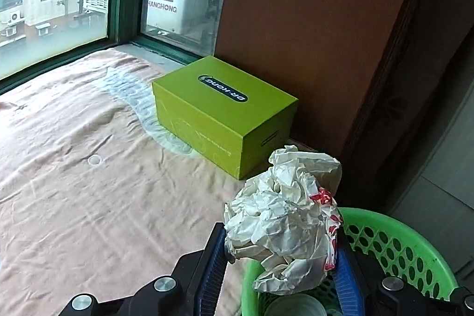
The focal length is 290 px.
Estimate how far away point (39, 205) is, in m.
0.298
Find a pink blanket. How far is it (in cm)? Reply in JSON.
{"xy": [79, 196], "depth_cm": 33.2}
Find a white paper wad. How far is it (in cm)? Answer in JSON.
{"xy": [282, 221], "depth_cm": 10.0}
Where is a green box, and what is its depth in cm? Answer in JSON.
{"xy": [226, 112], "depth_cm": 40.1}
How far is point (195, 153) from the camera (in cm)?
45.6
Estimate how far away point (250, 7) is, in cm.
44.5
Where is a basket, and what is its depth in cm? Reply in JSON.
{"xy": [401, 250], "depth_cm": 36.6}
